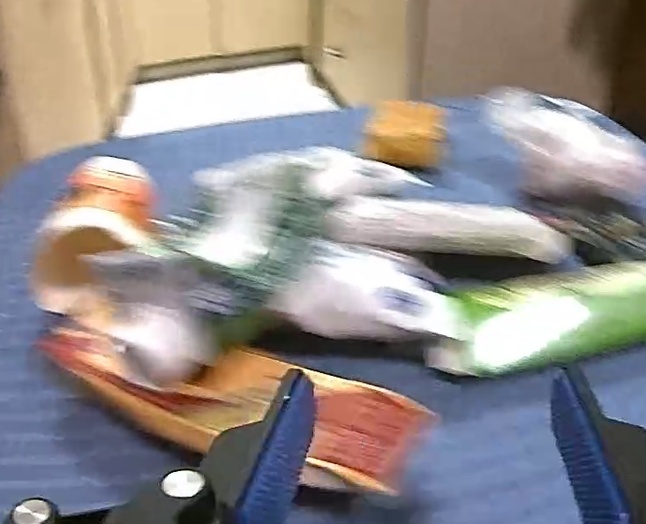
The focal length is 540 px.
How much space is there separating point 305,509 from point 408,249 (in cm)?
14.4

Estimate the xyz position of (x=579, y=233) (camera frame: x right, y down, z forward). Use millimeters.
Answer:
(150, -16, 293)

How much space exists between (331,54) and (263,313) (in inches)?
67.74

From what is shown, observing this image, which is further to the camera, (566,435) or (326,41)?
(326,41)

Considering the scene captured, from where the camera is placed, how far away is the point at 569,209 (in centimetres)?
31.5

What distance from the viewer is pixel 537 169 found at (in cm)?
32.5

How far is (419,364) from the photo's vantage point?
0.241m

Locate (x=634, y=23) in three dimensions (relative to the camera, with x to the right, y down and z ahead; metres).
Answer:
(0.676, -0.538, 0.978)

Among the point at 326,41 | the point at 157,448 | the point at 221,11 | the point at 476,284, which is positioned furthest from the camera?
the point at 221,11

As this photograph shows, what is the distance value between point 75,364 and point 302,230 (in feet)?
0.385

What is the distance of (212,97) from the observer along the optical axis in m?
2.110

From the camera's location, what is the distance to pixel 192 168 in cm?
41.8

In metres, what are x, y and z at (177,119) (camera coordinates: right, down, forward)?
(-0.556, -0.516, 1.928)

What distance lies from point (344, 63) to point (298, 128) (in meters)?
1.245

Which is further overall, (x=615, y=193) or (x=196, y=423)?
(x=615, y=193)

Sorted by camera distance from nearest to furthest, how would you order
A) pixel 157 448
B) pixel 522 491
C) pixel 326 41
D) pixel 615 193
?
1. pixel 522 491
2. pixel 157 448
3. pixel 615 193
4. pixel 326 41

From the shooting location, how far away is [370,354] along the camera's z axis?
0.819 feet

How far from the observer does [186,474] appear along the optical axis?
83 millimetres

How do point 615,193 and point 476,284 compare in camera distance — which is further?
point 615,193

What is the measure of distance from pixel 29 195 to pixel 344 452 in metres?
0.364

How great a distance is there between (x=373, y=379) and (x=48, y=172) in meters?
0.358

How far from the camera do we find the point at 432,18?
967mm

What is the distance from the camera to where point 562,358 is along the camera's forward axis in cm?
22.7
